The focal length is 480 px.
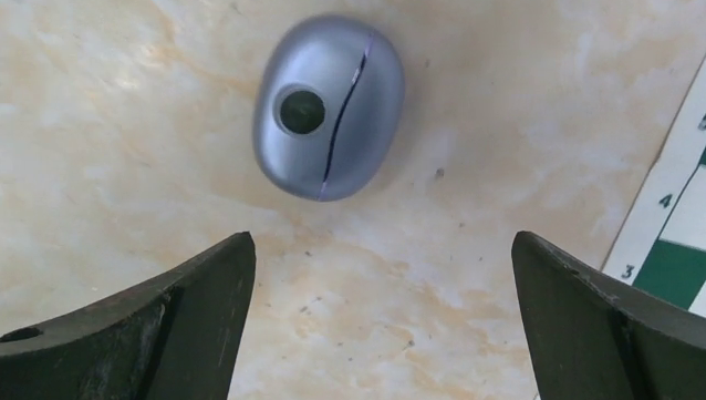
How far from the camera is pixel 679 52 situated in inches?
6.93

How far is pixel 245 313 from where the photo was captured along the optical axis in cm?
14.4

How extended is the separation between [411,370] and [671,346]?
0.583 feet

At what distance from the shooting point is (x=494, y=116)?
0.184 m

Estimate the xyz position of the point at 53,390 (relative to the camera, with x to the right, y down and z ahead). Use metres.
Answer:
(-0.037, 0.024, 0.064)

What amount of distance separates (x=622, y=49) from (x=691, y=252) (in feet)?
0.346

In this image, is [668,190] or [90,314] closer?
[90,314]

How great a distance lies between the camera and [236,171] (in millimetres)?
188

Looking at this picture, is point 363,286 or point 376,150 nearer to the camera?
point 376,150

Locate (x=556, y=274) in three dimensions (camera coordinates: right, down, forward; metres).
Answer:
(0.047, 0.017, 0.108)

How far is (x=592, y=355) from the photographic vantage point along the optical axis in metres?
0.089

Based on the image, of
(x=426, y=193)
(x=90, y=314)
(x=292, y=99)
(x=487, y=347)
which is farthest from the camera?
(x=487, y=347)

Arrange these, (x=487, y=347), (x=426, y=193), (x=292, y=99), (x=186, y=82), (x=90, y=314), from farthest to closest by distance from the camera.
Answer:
(x=487, y=347) → (x=426, y=193) → (x=186, y=82) → (x=292, y=99) → (x=90, y=314)

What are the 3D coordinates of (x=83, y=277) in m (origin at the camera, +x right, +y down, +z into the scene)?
(-0.107, 0.031, 0.203)

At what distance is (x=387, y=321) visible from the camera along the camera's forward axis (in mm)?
219

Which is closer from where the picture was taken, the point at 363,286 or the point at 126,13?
the point at 126,13

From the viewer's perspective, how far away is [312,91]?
0.152 metres

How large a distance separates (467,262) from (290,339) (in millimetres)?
86

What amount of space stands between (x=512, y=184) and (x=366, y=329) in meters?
0.092

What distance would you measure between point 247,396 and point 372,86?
0.519 feet

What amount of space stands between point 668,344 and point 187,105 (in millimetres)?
163

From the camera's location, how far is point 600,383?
85 millimetres

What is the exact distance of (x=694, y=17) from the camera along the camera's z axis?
17.1cm
